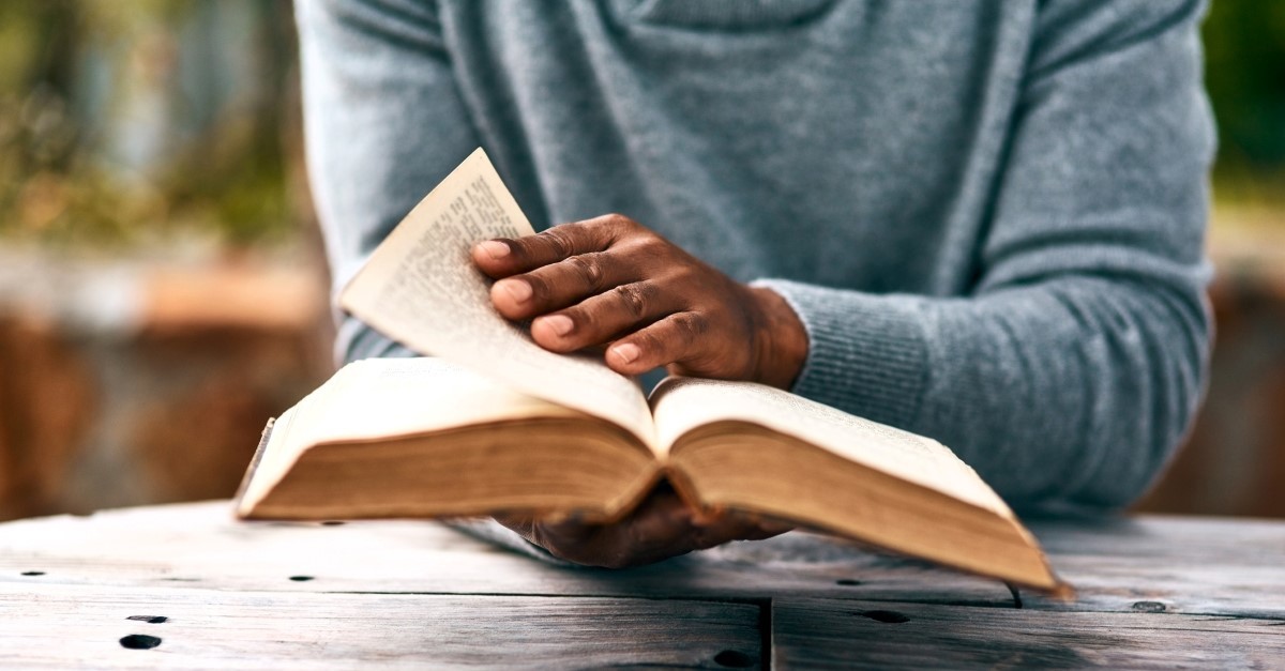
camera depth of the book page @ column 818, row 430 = 74.8 centimetres
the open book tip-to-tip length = 30.3 centimetres
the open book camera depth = 71.9 centimetres
